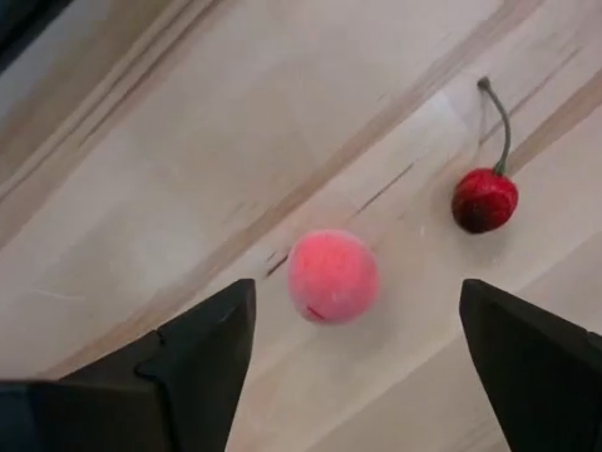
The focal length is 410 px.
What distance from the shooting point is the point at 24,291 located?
0.516 feet

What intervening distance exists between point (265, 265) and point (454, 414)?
0.114 meters

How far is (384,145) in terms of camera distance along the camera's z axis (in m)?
0.146

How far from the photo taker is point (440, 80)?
140 mm

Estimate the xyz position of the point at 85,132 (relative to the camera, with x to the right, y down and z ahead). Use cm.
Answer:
(-7.2, -3.1, 14.2)

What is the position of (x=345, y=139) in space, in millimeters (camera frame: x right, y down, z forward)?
(16, -31, 145)

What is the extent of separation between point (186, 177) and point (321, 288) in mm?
62

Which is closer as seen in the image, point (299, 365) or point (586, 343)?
point (586, 343)

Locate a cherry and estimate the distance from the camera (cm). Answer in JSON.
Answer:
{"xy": [484, 199], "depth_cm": 13.5}

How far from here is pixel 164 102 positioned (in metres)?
0.140

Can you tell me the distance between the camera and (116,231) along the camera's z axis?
15.2 cm

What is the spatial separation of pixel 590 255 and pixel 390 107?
106 millimetres

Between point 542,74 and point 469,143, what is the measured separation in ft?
0.115

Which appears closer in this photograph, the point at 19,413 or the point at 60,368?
the point at 19,413

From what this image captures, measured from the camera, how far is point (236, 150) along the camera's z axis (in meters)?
0.145

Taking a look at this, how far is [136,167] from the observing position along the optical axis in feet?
0.477

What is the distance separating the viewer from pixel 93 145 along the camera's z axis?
0.469 feet

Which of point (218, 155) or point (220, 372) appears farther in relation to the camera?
point (218, 155)
